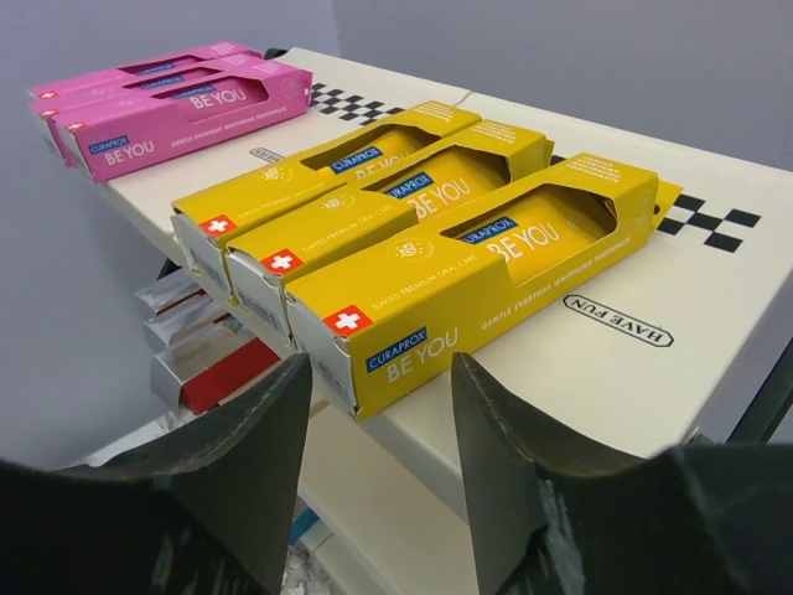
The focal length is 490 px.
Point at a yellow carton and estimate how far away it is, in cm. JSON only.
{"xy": [381, 319], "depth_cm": 13.6}
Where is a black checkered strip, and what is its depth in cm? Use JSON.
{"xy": [689, 213], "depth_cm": 23.0}
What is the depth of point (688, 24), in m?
0.312
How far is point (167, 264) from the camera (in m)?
0.522
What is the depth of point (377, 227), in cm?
17.4
